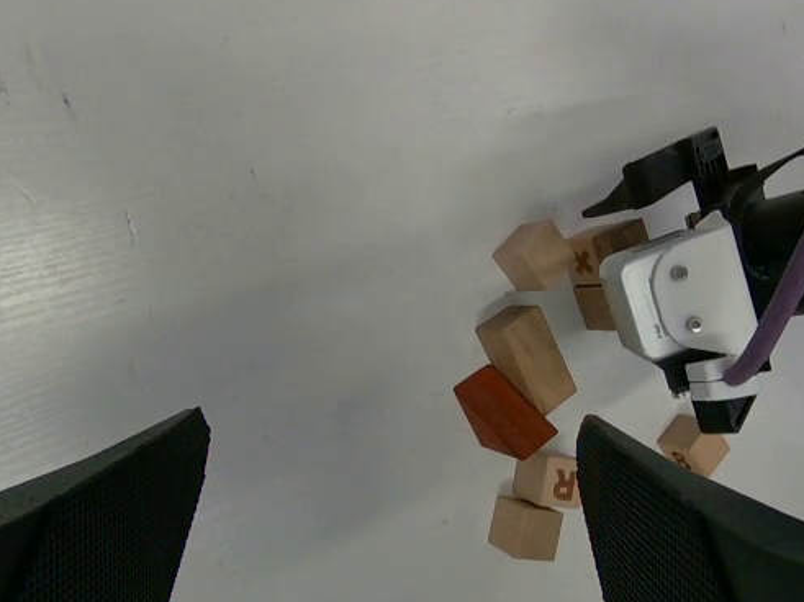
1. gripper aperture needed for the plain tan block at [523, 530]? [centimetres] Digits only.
4.1
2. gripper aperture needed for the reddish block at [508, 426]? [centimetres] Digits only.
3.6
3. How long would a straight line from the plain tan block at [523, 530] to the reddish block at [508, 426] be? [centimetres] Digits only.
6.5
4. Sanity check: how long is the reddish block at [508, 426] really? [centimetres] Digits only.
5.6
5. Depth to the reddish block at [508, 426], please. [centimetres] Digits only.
36.4
